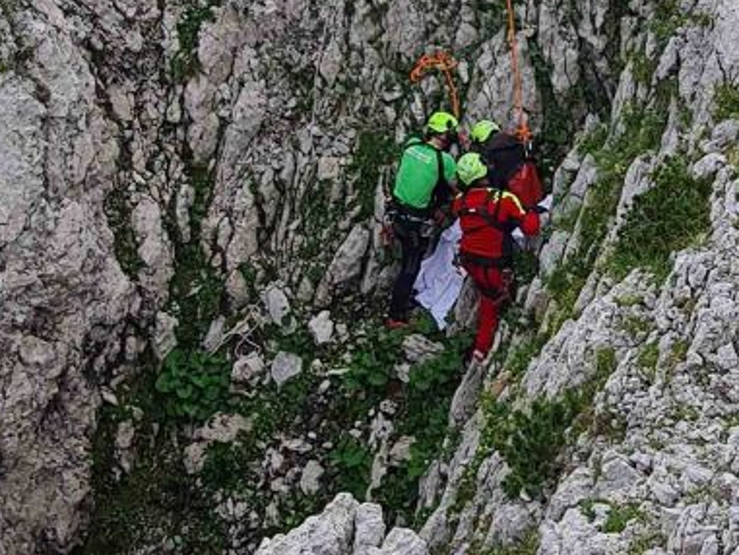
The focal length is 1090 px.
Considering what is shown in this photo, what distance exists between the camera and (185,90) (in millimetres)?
20893

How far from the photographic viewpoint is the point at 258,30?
2136 centimetres

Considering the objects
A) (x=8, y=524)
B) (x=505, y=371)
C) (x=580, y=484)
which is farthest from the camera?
(x=8, y=524)

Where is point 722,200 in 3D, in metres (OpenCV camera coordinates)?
(4.52, -0.98, 13.75)

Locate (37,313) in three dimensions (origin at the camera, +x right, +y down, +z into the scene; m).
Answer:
(-5.47, 0.60, 18.48)

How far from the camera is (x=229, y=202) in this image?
20841 millimetres

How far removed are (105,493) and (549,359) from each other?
9.19 metres

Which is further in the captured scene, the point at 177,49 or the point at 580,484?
the point at 177,49

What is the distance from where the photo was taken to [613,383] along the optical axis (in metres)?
12.7

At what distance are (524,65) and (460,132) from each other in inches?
65.9

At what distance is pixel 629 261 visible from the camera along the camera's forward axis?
14.2 metres

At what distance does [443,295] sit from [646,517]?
27.5ft

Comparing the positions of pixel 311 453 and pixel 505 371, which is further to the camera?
pixel 311 453

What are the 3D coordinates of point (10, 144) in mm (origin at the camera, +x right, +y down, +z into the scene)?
(-5672, -2101, 17835)

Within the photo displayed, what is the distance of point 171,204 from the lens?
20610 millimetres

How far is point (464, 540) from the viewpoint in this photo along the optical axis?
13829 millimetres

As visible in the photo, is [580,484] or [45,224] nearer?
[580,484]

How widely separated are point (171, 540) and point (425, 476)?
491cm

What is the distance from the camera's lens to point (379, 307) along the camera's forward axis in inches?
783

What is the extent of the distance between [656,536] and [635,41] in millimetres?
10109

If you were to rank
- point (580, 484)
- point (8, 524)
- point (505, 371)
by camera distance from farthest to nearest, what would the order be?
1. point (8, 524)
2. point (505, 371)
3. point (580, 484)

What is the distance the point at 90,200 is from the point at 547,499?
405 inches

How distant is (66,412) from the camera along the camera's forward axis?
63.3 ft
